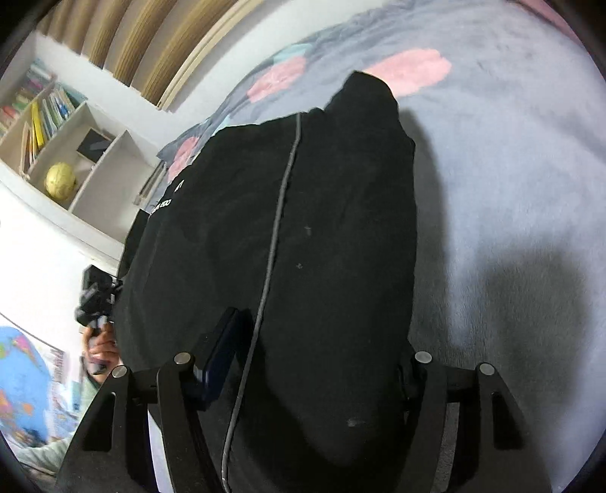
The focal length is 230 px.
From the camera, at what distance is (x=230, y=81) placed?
67.4cm

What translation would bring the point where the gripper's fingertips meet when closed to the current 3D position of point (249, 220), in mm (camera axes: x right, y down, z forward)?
(-33, -56, 10)

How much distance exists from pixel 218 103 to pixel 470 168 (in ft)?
3.199

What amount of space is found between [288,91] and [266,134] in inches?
13.56

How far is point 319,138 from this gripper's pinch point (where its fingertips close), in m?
0.115

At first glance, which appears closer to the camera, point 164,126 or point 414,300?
point 414,300

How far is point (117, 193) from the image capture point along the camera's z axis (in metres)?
0.996

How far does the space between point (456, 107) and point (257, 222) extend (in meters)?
0.181

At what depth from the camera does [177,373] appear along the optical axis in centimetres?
6.3

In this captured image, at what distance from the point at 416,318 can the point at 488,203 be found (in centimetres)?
7.6

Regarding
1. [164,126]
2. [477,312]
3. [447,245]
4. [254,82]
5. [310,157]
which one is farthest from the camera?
[164,126]

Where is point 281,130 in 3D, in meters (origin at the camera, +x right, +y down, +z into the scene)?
(-0.017, -0.096, 0.167)

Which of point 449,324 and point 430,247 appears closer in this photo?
point 449,324

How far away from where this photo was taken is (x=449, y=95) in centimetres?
14.0

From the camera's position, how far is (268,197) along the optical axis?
0.140m

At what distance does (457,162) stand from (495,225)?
0.052m

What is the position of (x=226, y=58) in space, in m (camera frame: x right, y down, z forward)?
(-0.265, -0.676, 0.577)

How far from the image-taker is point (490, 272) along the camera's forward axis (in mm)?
86

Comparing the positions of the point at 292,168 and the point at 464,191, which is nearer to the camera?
the point at 464,191

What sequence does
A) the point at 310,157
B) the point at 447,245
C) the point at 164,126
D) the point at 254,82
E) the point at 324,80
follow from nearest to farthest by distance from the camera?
the point at 447,245
the point at 310,157
the point at 324,80
the point at 254,82
the point at 164,126

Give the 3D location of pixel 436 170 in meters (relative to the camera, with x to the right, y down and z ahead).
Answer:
(0.088, -0.053, 0.129)

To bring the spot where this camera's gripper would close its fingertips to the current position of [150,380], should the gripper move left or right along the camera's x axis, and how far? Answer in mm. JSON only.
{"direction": "left", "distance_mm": 55}

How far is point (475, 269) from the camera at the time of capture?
92 mm

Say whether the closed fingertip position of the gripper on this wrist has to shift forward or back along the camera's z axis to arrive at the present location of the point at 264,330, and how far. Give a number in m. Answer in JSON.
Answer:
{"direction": "back", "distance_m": 0.026}

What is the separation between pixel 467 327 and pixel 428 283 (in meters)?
0.032

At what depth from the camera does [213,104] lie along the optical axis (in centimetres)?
77.9

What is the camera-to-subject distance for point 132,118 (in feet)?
2.682
